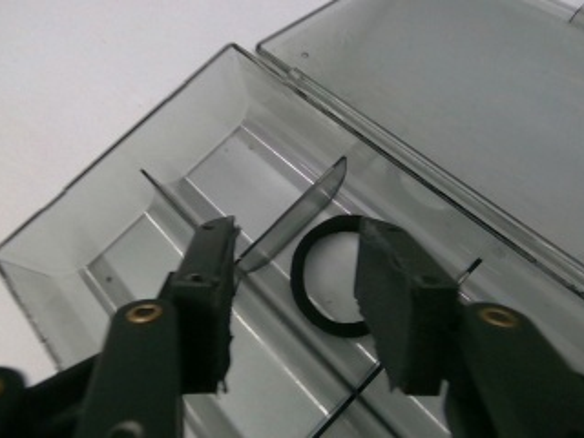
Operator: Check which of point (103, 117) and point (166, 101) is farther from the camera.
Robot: Point (103, 117)
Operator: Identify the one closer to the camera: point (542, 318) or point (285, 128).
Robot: Point (542, 318)
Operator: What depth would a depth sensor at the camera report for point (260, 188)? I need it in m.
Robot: 0.178 m
